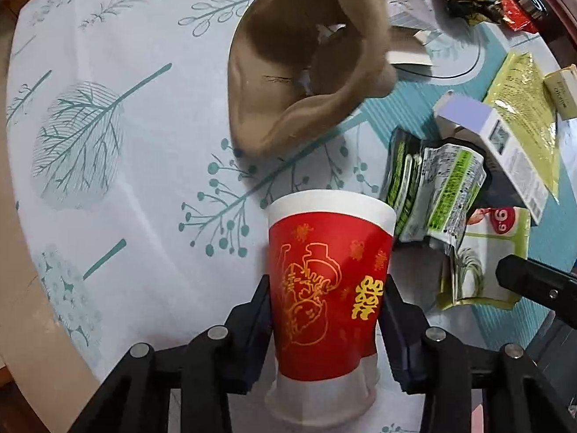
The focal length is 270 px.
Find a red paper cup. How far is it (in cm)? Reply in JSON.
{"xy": [323, 294], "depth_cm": 8.5}
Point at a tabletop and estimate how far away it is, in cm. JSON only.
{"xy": [117, 101], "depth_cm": 12.1}
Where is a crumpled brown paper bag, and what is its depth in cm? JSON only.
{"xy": [289, 61], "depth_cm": 13.8}
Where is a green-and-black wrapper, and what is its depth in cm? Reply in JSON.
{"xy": [438, 193], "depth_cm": 13.3}
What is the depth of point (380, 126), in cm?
15.9
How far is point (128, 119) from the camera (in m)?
0.123
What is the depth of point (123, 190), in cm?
12.0
